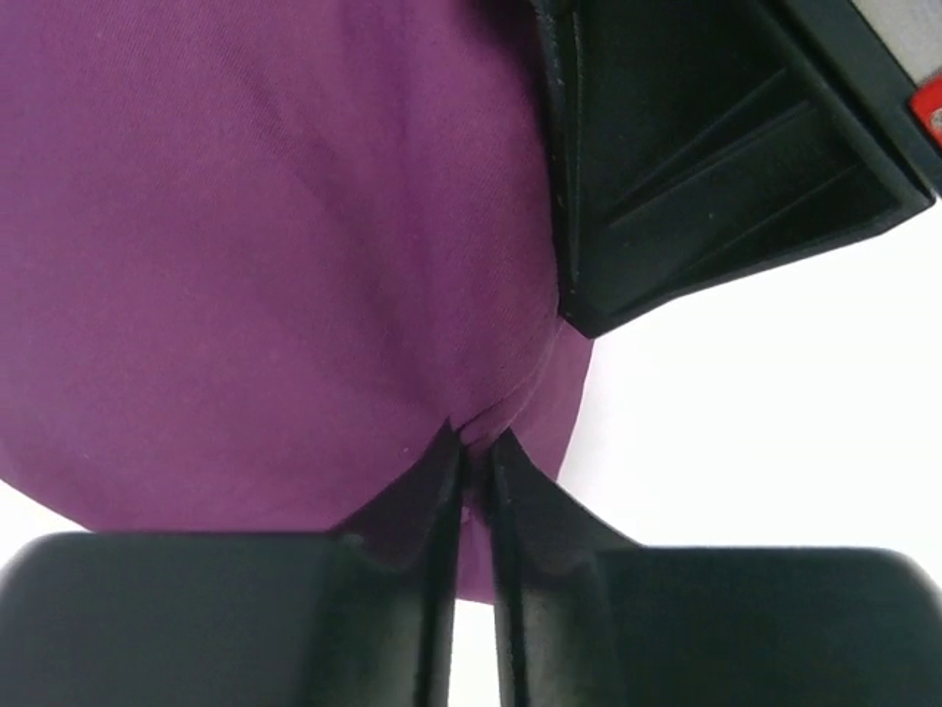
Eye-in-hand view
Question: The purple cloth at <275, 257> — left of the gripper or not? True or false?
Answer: True

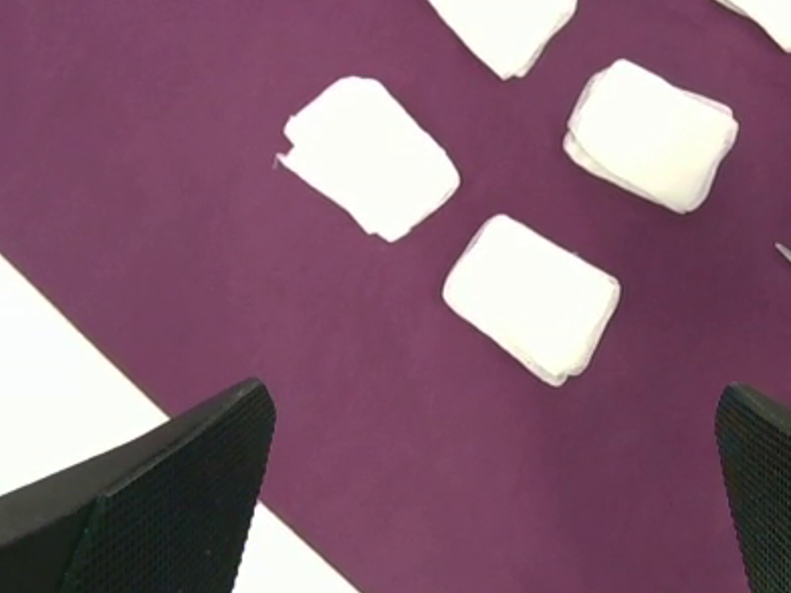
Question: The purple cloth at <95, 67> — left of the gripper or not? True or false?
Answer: True

